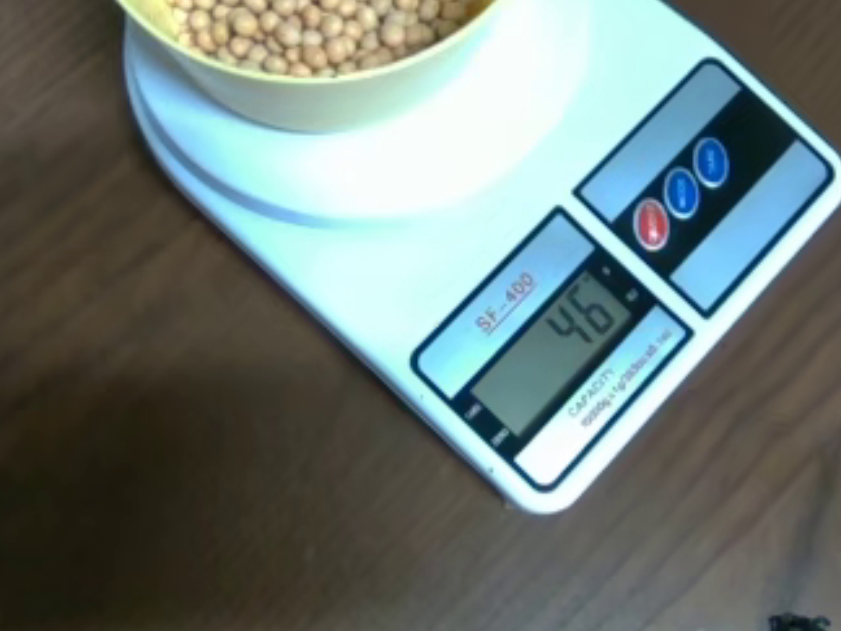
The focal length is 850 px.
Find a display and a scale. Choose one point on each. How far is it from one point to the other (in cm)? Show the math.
Display: at (577, 325), depth ≈ 24.7 cm
Scale: at (530, 237), depth ≈ 25.2 cm
Offset in the image plane ≈ 3.0 cm
Depth offset = 25.2 - 24.7 = 0.5 cm
Straight-line distance = sqrt(offset in the image plane^2 + depth offset^2) = sqrt(3.0^2 + 0.5^2) = 3.0 cm
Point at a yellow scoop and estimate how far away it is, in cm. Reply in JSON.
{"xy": [323, 110], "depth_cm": 21.6}
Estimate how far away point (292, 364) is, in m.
0.260
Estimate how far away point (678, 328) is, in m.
0.250
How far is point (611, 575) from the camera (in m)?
0.244
